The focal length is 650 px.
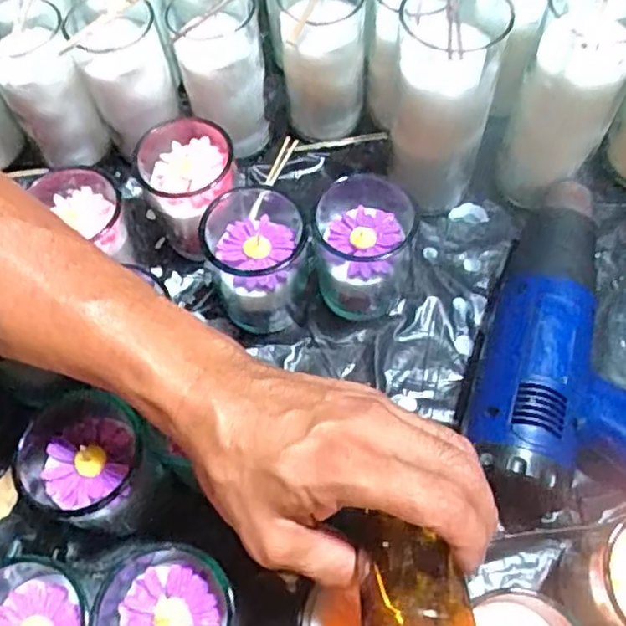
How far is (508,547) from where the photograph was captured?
0.421 meters

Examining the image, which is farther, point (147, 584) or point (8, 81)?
point (8, 81)

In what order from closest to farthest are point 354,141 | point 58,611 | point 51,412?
point 58,611 → point 51,412 → point 354,141

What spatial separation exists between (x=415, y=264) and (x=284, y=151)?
15.5cm

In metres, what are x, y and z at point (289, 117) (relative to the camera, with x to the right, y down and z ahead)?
(-0.020, -0.169, 0.565)

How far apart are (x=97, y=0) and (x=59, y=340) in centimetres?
33.1

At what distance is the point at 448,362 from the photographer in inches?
19.40

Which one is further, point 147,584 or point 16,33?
point 16,33

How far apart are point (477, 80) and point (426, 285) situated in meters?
0.160

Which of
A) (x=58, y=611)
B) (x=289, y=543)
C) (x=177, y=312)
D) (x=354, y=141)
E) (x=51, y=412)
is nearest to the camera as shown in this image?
(x=289, y=543)

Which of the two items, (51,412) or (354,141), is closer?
(51,412)

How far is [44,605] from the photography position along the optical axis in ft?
1.182

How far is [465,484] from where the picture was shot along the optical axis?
0.906ft

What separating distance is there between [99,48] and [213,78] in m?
0.086

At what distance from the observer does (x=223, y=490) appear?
288 millimetres

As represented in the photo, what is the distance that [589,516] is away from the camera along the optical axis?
0.424 meters

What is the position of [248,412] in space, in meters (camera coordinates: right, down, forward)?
(-0.028, 0.043, 0.287)

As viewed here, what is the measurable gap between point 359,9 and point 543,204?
0.661ft

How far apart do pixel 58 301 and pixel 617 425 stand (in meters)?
0.342

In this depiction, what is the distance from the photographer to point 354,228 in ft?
1.526

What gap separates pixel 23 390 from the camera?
45.7 centimetres

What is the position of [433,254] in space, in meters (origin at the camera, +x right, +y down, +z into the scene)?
(0.098, -0.047, 0.532)

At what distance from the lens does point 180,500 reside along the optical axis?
0.420m
